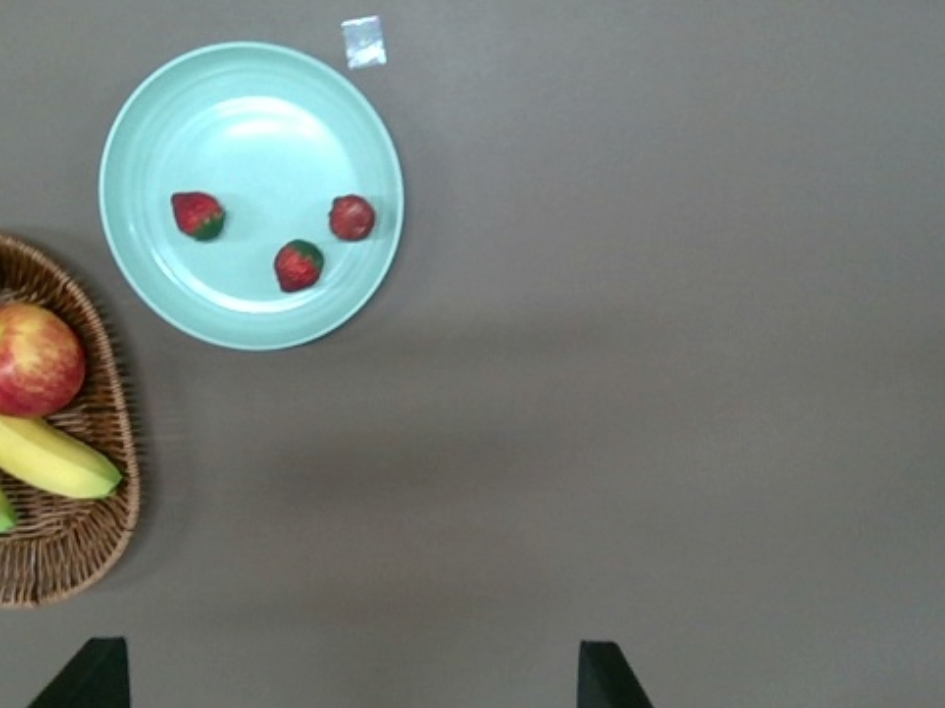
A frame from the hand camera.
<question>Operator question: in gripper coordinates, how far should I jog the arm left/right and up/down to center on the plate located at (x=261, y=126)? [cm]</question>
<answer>left 8.5 centimeters and up 19.4 centimeters</answer>
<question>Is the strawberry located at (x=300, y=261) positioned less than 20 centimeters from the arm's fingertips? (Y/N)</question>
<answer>N</answer>
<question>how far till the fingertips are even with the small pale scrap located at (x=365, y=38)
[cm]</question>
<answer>approximately 35.6 centimeters</answer>
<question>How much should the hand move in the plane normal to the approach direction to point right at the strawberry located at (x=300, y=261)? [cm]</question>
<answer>left 5.8 centimeters and up 10.3 centimeters</answer>
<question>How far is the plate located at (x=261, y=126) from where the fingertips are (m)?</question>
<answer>approximately 0.417 meters</answer>
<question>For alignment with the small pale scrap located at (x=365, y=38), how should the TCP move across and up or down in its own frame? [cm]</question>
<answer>left 1.6 centimeters and up 24.9 centimeters</answer>
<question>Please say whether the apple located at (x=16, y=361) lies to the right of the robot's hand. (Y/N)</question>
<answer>N</answer>
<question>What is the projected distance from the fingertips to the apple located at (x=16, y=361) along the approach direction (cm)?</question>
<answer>approximately 31.3 centimeters</answer>
